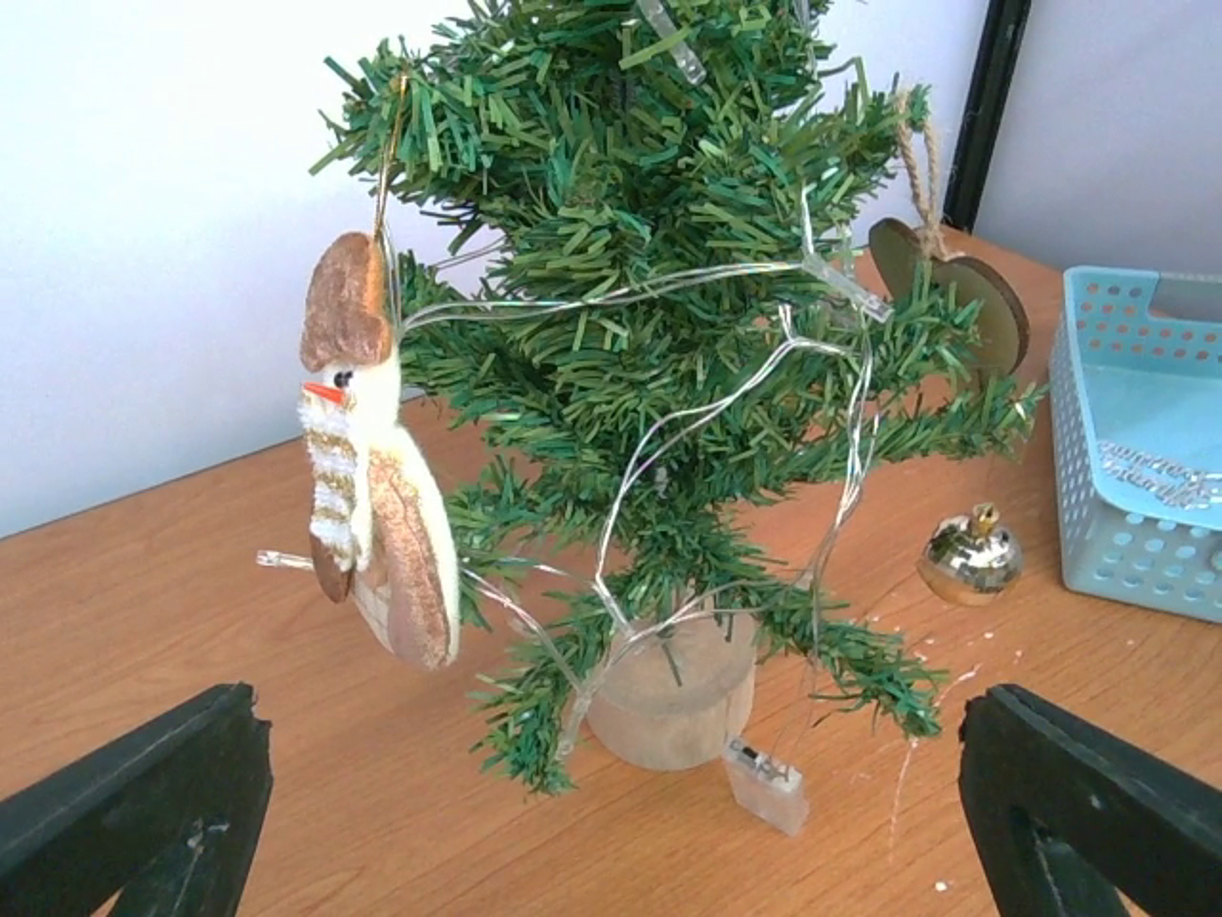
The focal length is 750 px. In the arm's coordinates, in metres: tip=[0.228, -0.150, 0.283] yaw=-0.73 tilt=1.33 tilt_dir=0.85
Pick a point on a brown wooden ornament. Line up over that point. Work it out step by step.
Brown wooden ornament: pixel (1003, 323)
Where the gripper would land: below the picture
Gap right in the picture ≈ 0.118 m
Gap up in the picture ≈ 0.153 m
Picture right, in the arm's axes = (cos(yaw), sin(yaw)) = (cos(-0.73), sin(-0.73)) = (0.745, -0.667)
Picture up, in the arm's axes = (-sin(yaw), cos(yaw)) = (0.667, 0.745)
Move = gap right * picture right + gap up * picture up = 0.118 * (0.745, -0.667) + 0.153 * (0.667, 0.745) = (0.190, 0.035) m
Target = tip + move = (0.228, -0.150) + (0.190, 0.035) = (0.418, -0.115) m
Length of the move = sqrt(0.190^2 + 0.035^2) = 0.193 m
Lined up already (within 0.02 m)? 0.193 >= 0.02, so no
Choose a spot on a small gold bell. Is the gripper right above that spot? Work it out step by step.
Small gold bell: pixel (969, 564)
Where the gripper would land: below the picture
Gap right in the picture ≈ 0.133 m
Gap up in the picture ≈ 0.151 m
Picture right, in the arm's axes = (cos(yaw), sin(yaw)) = (cos(-0.73), sin(-0.73)) = (0.745, -0.667)
Picture up, in the arm's axes = (-sin(yaw), cos(yaw)) = (0.667, 0.745)
Move = gap right * picture right + gap up * picture up = 0.133 * (0.745, -0.667) + 0.151 * (0.667, 0.745) = (0.200, 0.024) m
Target = tip + move = (0.228, -0.150) + (0.200, 0.024) = (0.428, -0.126) m
Length of the move = sqrt(0.200^2 + 0.024^2) = 0.201 m
Lined up (within 0.02 m)? 0.201 >= 0.02, so no
